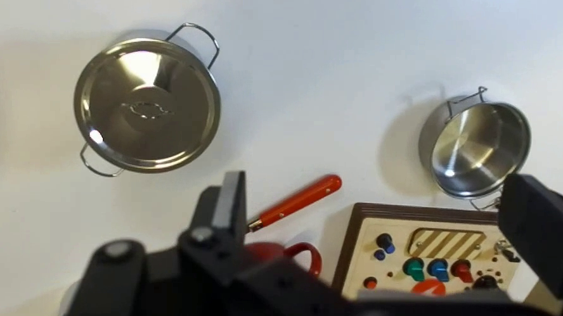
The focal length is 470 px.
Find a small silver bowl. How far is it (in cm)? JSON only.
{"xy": [477, 149], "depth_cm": 43.9}
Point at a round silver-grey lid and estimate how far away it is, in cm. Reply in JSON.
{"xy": [147, 104], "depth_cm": 33.6}
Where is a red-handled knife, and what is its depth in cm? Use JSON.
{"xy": [299, 200], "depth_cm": 43.2}
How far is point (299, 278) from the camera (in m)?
0.094
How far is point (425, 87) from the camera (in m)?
0.426
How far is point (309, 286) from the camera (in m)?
0.091
